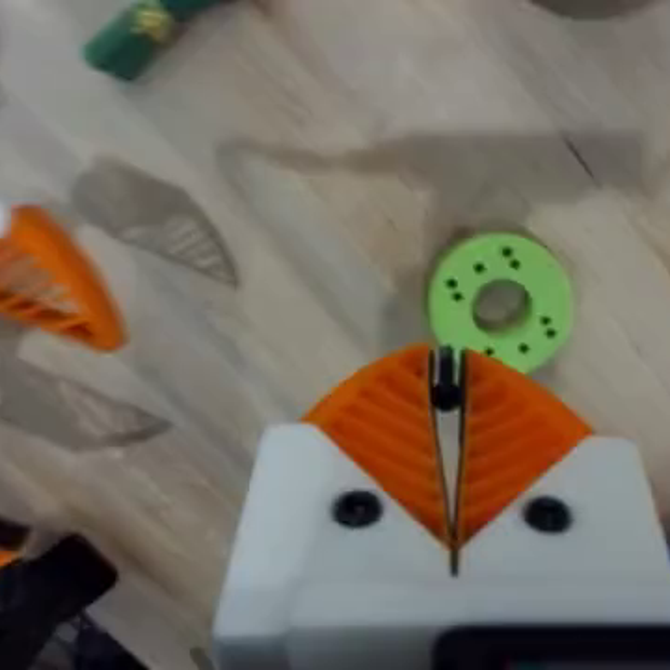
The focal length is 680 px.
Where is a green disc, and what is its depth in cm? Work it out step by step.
Location: (497, 300)
Edges: (433, 272), (570, 320)
Span in the image = √((570 - 433)² + (320 - 272)²) = 145 px
Real span ≈ 8.9 cm
Depth = focal length × real span / span in the image = 680 × 8.9 / 145 = 41.7 cm
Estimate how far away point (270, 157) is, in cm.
40.3
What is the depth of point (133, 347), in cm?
42.5
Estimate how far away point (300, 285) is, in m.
0.422
